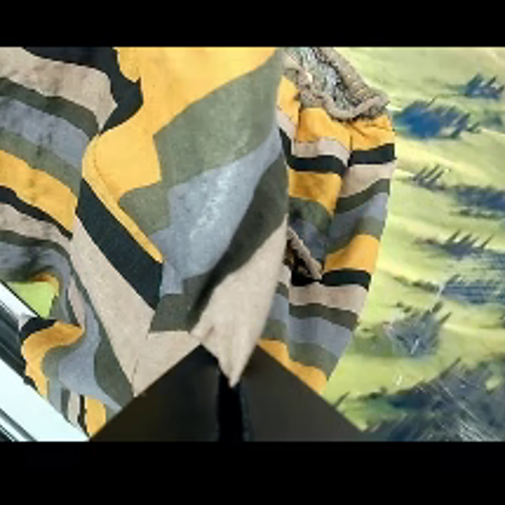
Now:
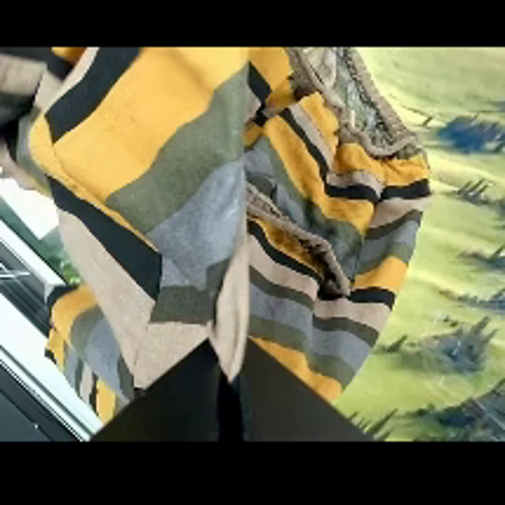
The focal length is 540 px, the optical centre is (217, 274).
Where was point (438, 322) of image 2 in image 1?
[391, 308]
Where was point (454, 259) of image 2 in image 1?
[409, 246]
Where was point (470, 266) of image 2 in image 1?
[425, 252]
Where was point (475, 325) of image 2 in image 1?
[428, 310]
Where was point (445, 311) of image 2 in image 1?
[398, 297]
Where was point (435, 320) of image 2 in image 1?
[389, 306]
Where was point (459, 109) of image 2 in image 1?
[416, 93]
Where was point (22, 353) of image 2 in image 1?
out of view
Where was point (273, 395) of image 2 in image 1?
on the gripper
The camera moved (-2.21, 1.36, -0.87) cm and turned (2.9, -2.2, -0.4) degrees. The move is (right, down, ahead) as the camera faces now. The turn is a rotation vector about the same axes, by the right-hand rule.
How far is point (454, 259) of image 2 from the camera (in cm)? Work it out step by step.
In image 1: (409, 246)
Lens distortion: small
Without the rotation = (409, 246) rotated by (-2.9, 2.2, 0.4) degrees = (433, 275)
Parallax in x = 433 - 454 = -21 px
Pixels from centre = 433 - 217 = 216 px
Depth = (focal length × move right - pixels from centre × move ahead) / parallax = (540 × (-2.21) - 216 × (-0.87)) / (-21) = (-1193.4 - (-187.92)) / (-21) = -1005.48 / (-21) = 47.9 cm
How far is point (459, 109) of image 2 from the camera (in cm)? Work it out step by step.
In image 1: (416, 93)
Lens distortion: small
Without the rotation = (416, 93) rotated by (-2.9, 2.2, 0.4) degrees = (438, 122)
Parallax in x = 438 - 459 = -21 px
Pixels from centre = 438 - 217 = 221 px
Depth = (focal length × move right - pixels from centre × move ahead) / parallax = (540 × (-2.21) - 221 × (-0.87)) / (-21) = (-1193.4 - (-192.27)) / (-21) = -1001.13 / (-21) = 47.7 cm
